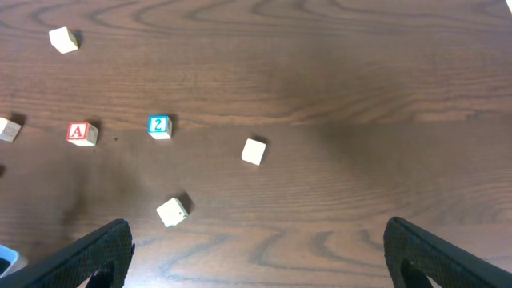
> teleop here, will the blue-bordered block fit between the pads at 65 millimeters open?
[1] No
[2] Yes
[2]
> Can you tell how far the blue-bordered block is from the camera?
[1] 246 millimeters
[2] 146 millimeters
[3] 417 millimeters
[3]
